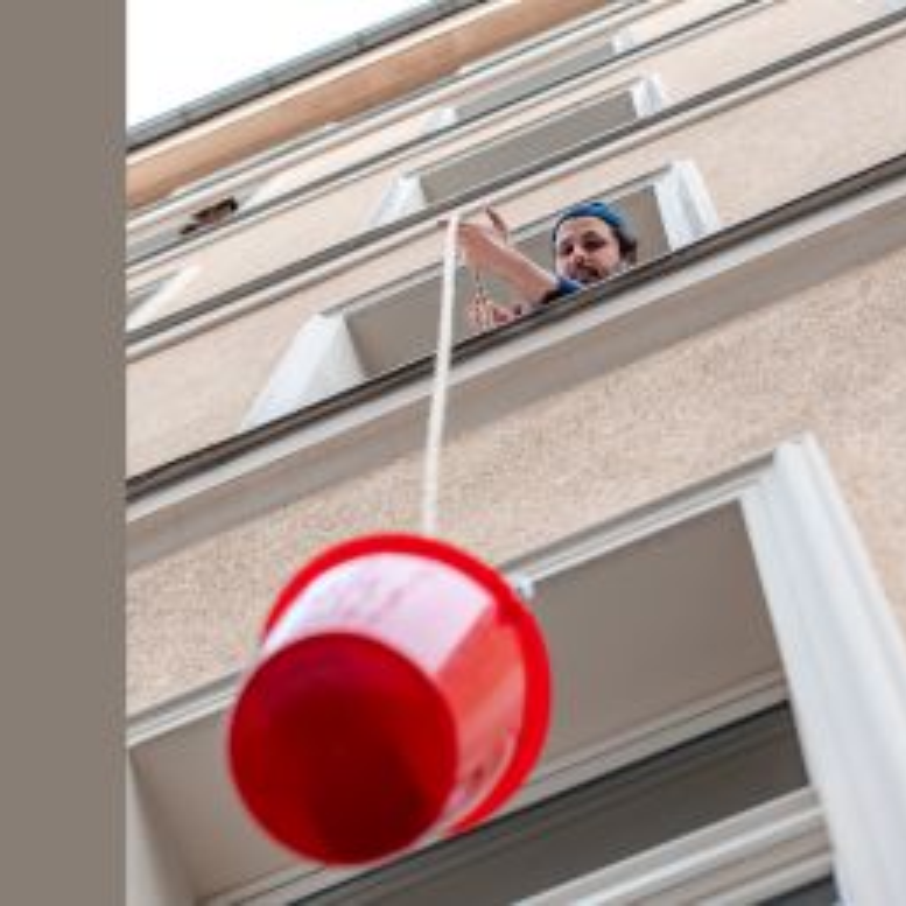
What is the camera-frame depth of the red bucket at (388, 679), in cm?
130.8
